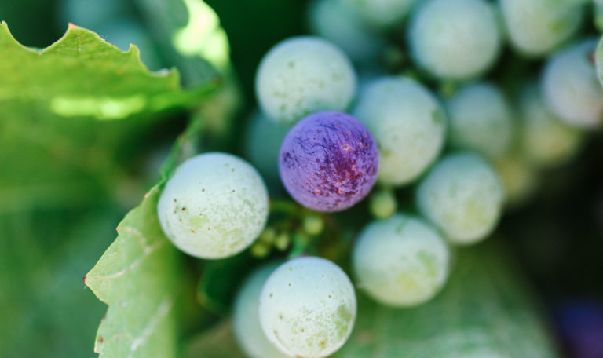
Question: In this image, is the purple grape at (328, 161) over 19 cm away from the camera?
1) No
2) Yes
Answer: 1

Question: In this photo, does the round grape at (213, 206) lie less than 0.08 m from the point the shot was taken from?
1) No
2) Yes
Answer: 1

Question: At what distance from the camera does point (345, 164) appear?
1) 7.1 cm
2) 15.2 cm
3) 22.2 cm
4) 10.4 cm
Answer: 4

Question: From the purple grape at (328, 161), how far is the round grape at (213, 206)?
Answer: 1.5 cm

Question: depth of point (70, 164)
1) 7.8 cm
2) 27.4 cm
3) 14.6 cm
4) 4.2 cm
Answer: 3

